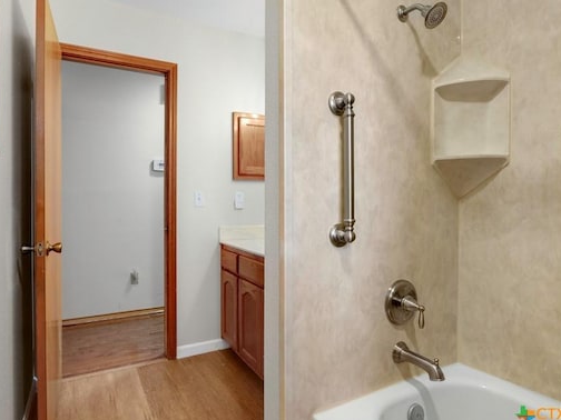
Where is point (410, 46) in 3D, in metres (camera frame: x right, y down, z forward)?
(0.49, -0.63, 1.40)

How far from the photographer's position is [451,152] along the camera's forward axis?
4.89 feet

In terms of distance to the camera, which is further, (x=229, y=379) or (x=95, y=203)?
(x=95, y=203)

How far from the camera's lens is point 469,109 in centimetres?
149

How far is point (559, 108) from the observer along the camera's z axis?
131cm

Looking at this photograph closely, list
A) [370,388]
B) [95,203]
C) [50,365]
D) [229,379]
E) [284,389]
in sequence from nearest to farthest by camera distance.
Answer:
1. [284,389]
2. [370,388]
3. [50,365]
4. [229,379]
5. [95,203]

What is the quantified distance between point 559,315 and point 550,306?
0.04 meters

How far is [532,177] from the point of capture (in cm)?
139

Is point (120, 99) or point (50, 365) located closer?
point (50, 365)

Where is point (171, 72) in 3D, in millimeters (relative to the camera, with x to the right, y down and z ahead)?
(-784, -990, 2521)

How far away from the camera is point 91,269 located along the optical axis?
131 inches

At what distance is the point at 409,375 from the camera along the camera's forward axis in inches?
56.6

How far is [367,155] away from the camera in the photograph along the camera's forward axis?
127 centimetres

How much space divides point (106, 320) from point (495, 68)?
3.53 metres

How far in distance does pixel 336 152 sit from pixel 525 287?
0.90 meters

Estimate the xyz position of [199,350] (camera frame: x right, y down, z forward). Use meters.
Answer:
(-0.61, 1.05, 2.68)

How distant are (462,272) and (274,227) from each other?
3.14 ft

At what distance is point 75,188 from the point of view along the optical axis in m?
3.25

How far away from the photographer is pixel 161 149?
11.9 feet

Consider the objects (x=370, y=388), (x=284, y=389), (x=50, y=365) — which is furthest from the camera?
(x=50, y=365)

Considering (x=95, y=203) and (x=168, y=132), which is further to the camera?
(x=95, y=203)

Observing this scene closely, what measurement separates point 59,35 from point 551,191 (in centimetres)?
271

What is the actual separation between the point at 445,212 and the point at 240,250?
1.30 meters
